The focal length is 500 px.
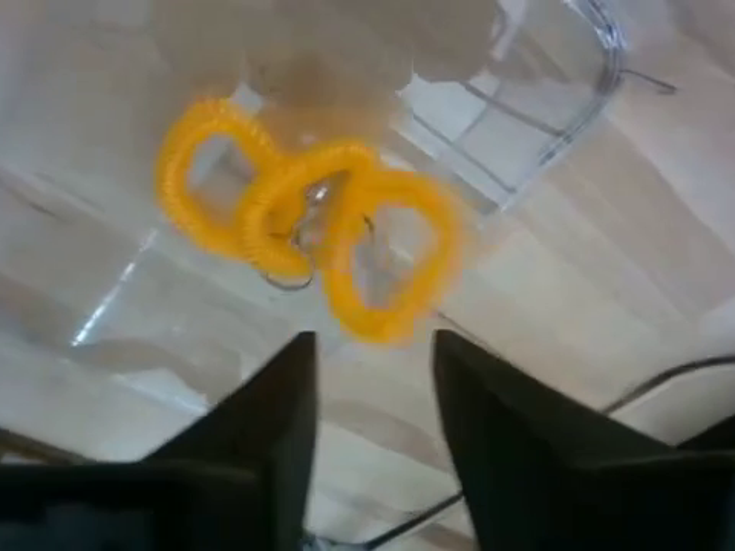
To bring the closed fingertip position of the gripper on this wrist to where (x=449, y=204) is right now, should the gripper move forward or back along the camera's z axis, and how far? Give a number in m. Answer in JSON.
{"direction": "forward", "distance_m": 0.073}

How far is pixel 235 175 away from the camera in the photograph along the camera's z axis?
0.166 m

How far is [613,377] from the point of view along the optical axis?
0.820 feet

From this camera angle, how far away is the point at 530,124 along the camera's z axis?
16.8 centimetres

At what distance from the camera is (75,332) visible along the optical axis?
203 millimetres

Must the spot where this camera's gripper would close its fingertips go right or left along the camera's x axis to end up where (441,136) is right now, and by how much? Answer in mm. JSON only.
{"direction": "right", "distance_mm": 21}

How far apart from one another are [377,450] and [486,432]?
0.672 feet

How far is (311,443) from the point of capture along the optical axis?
0.091 meters

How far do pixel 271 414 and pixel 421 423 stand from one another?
20.5cm

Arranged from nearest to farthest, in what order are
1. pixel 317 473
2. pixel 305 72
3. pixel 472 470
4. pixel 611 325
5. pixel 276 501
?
pixel 276 501 < pixel 472 470 < pixel 305 72 < pixel 611 325 < pixel 317 473

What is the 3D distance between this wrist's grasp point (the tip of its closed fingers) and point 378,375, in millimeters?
129

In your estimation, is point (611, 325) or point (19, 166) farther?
point (611, 325)

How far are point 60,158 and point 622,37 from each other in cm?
18.2

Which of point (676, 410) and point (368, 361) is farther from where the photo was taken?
point (676, 410)

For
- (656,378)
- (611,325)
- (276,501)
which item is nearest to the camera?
(276,501)

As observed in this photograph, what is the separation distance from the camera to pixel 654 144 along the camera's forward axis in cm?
17.6

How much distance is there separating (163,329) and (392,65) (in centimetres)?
13.9

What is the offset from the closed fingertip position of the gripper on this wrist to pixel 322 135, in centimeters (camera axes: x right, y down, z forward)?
(-1.9, -6.4, 5.3)

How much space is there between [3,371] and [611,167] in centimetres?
26.3

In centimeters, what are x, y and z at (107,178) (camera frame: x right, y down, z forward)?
(-8.9, -3.3, 16.4)

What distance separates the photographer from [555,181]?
0.181m

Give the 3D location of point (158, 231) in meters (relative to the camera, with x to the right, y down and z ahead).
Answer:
(-0.077, -0.016, 0.178)

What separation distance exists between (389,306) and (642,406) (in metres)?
0.158

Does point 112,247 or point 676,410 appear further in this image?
point 676,410

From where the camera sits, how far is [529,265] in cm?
20.4

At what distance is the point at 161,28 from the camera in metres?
0.139

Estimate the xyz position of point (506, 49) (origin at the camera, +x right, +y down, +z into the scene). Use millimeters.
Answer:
(42, -68, 153)
